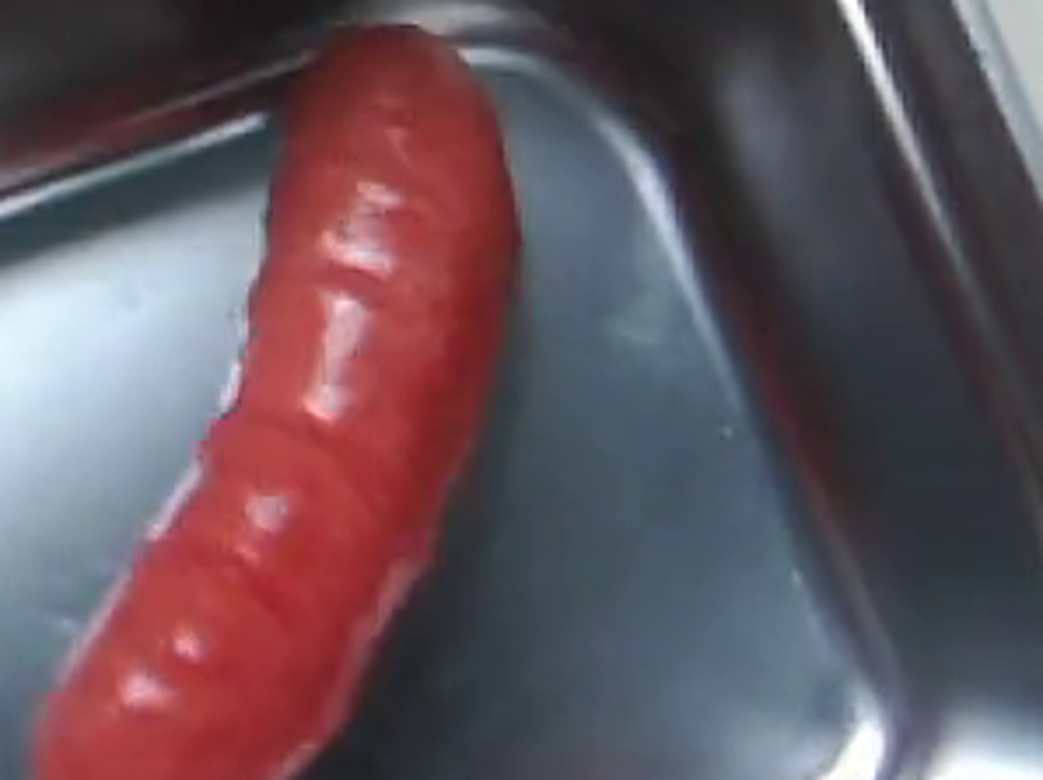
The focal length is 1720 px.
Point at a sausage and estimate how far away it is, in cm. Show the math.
Position in the image: (299, 466)
Opposite edges: (207, 433), (441, 528)
Apparent span = √((441 - 207)² + (528 - 433)²) = 253 px
True span ≈ 2.6 cm
Distance = focal length · true span / apparent span = 1720 · 2.6 / 253 = 17.7 cm
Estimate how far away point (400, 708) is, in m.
0.193
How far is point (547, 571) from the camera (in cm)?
19.5
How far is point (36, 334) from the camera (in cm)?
19.1
